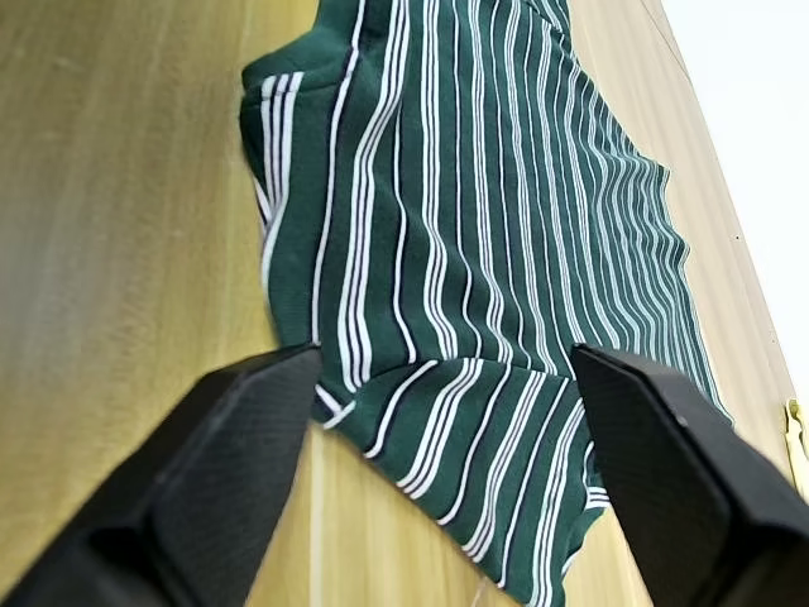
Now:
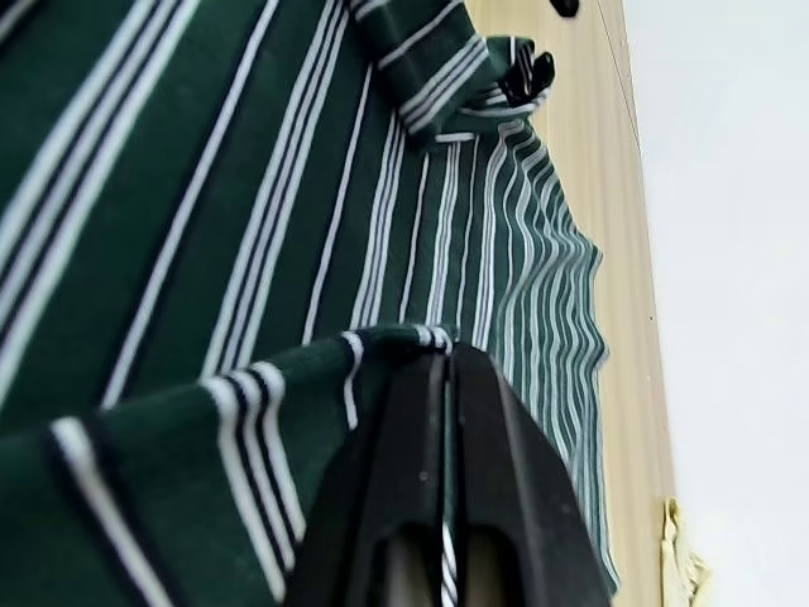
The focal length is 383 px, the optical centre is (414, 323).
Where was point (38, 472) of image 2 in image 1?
on the gripper
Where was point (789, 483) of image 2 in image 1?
out of view
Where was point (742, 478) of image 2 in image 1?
out of view
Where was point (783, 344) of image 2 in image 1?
out of view
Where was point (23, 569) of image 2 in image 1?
on the gripper
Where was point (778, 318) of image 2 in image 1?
out of view
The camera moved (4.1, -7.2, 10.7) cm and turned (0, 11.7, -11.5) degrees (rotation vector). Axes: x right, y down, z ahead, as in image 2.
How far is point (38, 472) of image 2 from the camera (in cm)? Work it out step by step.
In image 1: it moves with the camera, so can't triangulate
Depth by eye ≈ 6.9 cm
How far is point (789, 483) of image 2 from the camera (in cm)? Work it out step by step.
In image 1: out of view, so can't triangulate
Depth by eye ≈ 50.6 cm
